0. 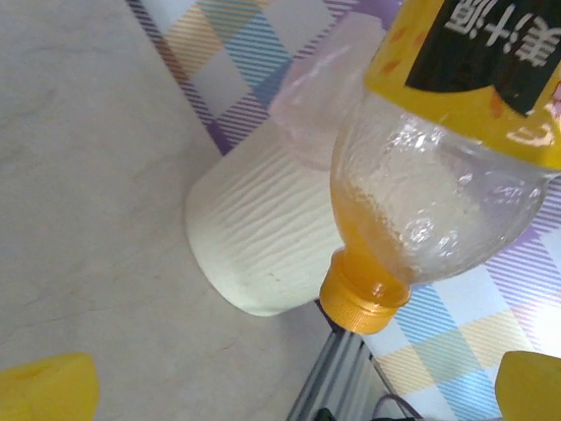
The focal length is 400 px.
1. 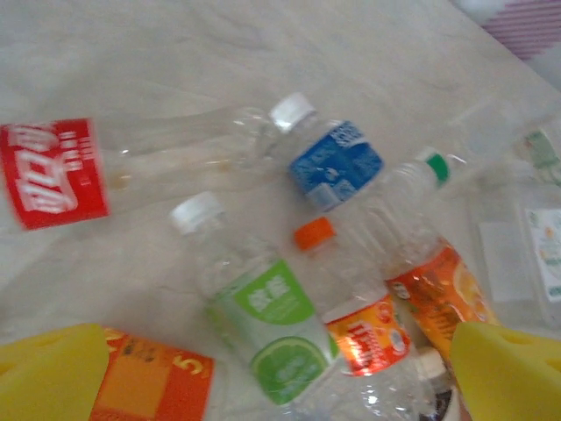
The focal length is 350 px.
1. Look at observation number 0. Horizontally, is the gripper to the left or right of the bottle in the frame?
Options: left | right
left
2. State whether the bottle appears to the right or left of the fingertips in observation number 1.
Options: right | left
left
